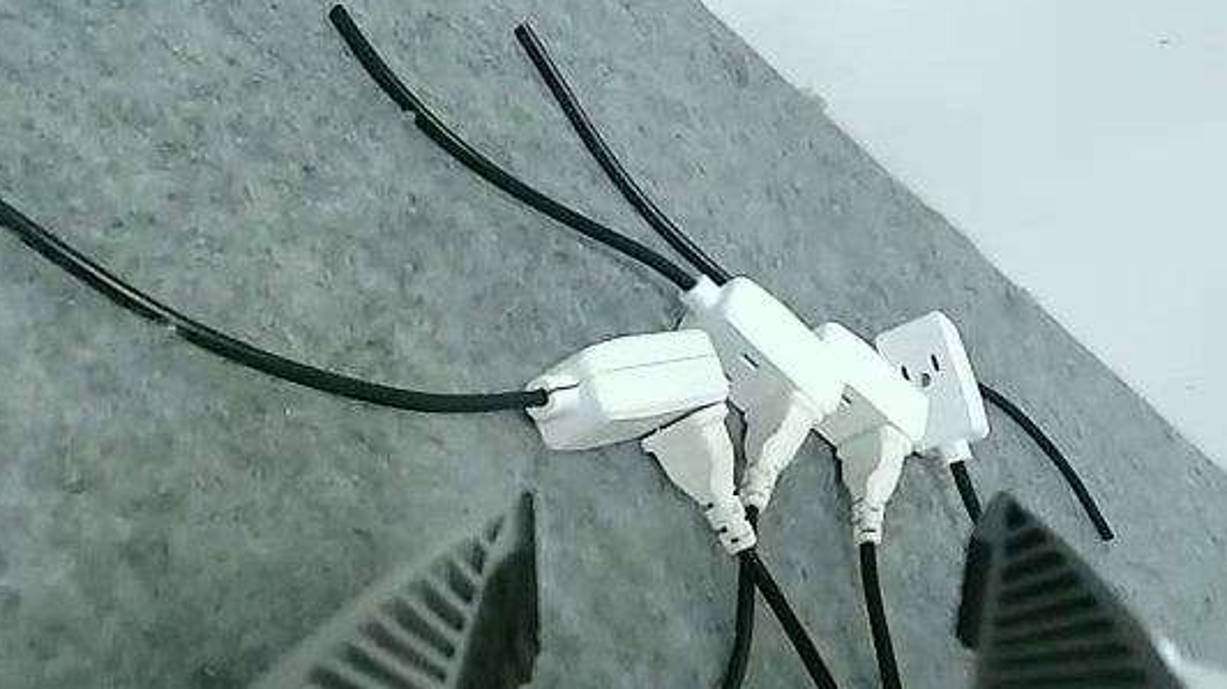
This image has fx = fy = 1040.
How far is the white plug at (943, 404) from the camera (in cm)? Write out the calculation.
Physical size: about 5.6 cm
Edge pixels: (909, 321), (965, 457)
Size in pixels = sqrt((965 - 909)^2 + (457 - 321)^2) = 147 px
Distance from the camera = focal length * physical size / size in pixels = 1040 * 5.6 / 147 = 39.6 cm
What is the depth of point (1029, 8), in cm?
45.6
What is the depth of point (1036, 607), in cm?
9.8
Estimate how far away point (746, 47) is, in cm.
47.2
